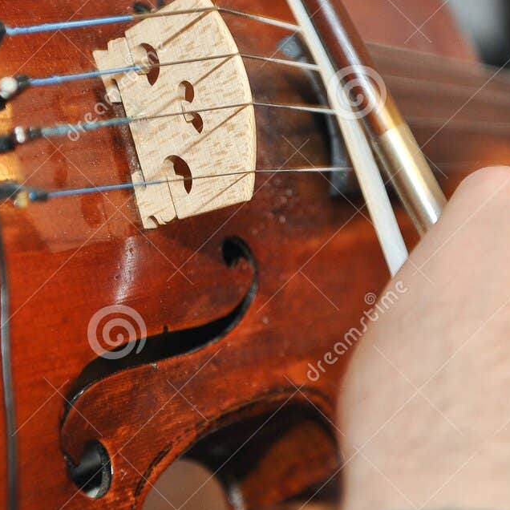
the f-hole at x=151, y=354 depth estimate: 0.26 m
